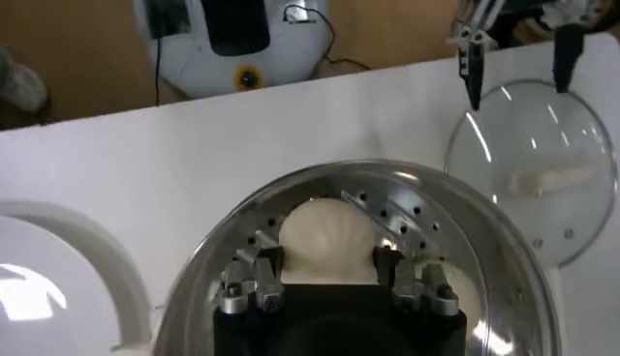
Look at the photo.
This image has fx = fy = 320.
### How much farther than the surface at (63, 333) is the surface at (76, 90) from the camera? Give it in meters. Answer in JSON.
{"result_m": 0.737}

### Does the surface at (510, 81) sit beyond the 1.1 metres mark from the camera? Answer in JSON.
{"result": false}

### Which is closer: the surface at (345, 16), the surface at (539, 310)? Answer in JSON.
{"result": "surface at (539, 310)"}

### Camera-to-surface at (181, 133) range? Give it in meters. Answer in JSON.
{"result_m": 0.407}

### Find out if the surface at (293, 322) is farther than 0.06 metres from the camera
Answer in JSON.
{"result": true}

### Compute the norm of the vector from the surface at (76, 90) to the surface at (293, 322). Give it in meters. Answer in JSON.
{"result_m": 1.345}

